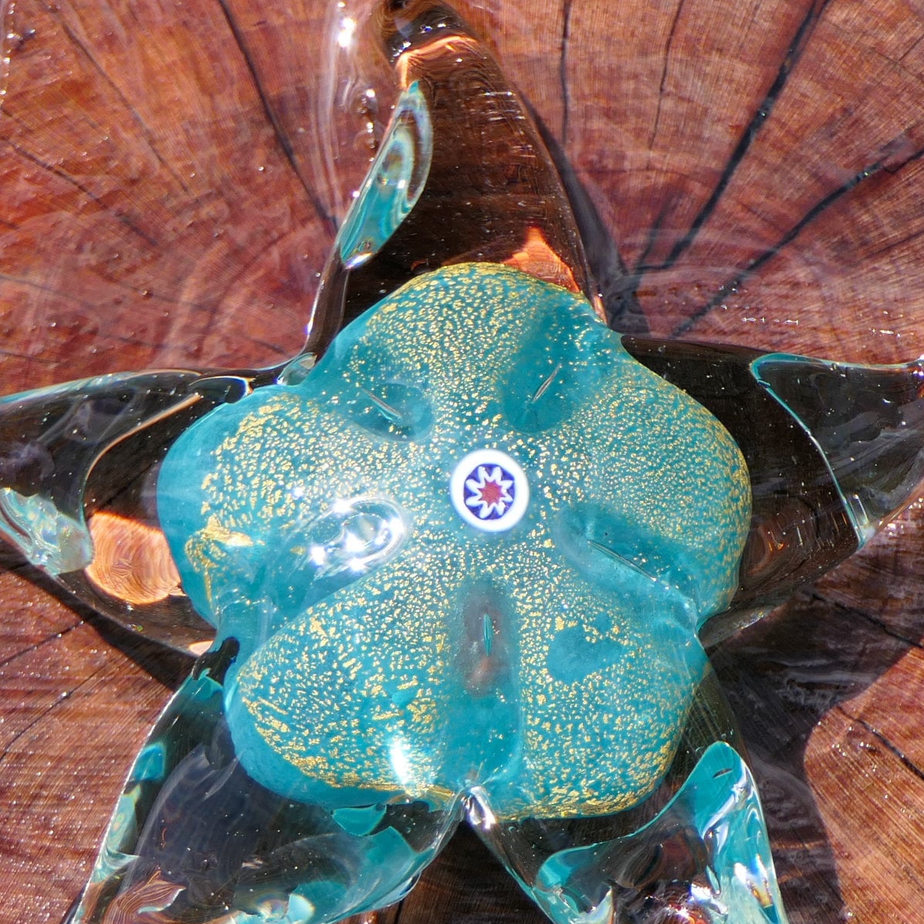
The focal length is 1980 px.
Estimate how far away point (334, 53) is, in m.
0.244
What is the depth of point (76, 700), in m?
0.234
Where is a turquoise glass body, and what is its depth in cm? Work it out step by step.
Location: (445, 579)
Endpoints: (190, 597), (746, 505)
Apparent size = √((746 − 190)² + (597 − 505)²) = 564 px
Physical size ≈ 6.1 cm
Depth = focal length × physical size ÷ apparent size = 1980 × 6.1 ÷ 564 = 21.4 cm
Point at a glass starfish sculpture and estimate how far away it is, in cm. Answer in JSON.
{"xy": [457, 591], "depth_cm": 21.0}
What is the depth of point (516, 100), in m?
0.236
